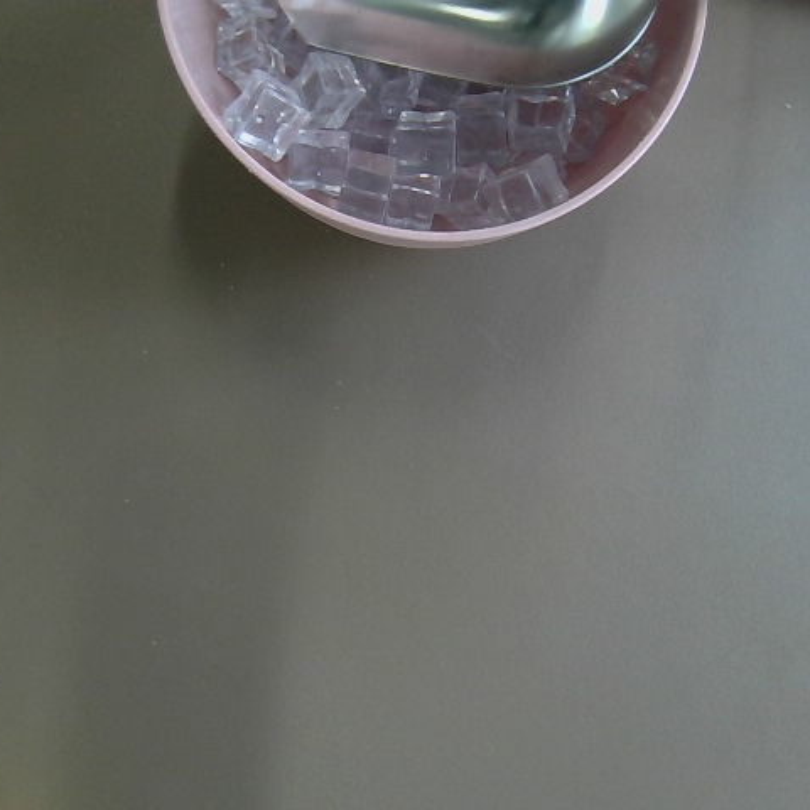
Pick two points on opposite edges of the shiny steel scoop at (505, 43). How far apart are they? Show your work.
True size ≈ 12.6 cm
Edges: (309, 43), (633, 43)
Size in pixels = 633 - 309 = 324 px
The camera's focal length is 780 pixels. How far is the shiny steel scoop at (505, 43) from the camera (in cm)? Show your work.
Depth = focal length × true size / size in pixels = 780 × 12.6 / 324 = 30.3 cm
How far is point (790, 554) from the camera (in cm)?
37.1
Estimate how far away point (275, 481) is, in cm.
35.9
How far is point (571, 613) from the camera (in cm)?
36.3
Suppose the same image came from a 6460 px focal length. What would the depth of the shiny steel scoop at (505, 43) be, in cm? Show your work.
Depth = focal length × true size / size in pixels = 6460 × 12.6 / 324 = 251.2 cm
